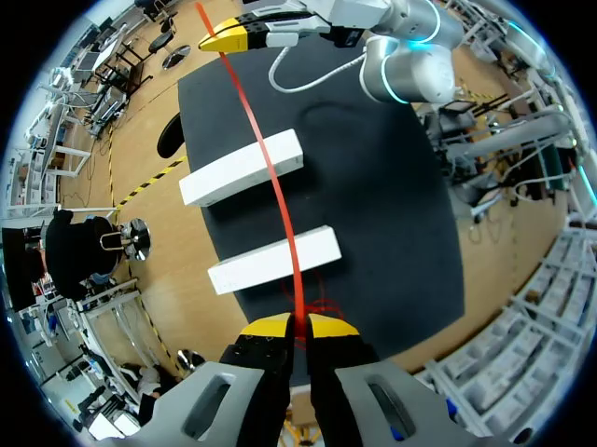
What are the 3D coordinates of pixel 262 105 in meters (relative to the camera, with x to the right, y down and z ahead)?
(-0.114, -0.352, 0.468)

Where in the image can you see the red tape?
[277, 188]

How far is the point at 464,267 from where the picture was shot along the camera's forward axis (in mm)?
1249

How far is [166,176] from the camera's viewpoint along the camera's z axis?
1254 millimetres

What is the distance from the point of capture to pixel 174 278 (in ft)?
4.32

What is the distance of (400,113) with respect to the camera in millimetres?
462

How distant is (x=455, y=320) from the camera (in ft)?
1.64

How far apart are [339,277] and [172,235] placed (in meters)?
1.36

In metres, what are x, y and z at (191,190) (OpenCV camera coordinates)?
(-0.243, -0.088, 0.377)

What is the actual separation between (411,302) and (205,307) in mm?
1419

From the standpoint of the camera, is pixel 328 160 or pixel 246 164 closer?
pixel 246 164

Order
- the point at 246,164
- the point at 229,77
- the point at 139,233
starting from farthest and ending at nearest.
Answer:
the point at 139,233 → the point at 229,77 → the point at 246,164

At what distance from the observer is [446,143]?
0.89 meters

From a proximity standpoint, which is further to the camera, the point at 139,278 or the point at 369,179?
the point at 139,278

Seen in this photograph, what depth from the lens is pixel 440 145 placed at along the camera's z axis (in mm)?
943

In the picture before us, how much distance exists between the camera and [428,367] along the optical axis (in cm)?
123.8

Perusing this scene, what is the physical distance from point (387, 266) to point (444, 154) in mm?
1077

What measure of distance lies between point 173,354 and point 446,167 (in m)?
2.87
